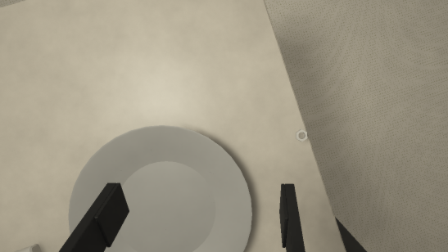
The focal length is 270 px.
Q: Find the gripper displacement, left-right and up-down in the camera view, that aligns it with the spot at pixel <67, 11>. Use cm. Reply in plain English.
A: Getting the TCP in line with the spot at pixel <67, 11> takes 25.2 centimetres to the left and 3.7 centimetres up.
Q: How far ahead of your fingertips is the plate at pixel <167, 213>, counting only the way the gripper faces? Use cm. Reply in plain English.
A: For the fingertips to be even with the plate, the arm must advance 18.4 centimetres.
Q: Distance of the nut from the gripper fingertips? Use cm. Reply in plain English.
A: The gap between the jaw tips and the nut is about 29.2 centimetres.
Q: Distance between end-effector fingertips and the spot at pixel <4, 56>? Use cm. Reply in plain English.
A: From the end effector fingertips to the spot at pixel <4, 56> it is 44.8 centimetres.
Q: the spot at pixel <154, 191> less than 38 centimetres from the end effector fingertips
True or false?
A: True.
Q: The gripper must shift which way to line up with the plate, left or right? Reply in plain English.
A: The plate lies to the gripper's left.
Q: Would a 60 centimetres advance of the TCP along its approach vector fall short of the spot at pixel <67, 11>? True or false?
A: False.
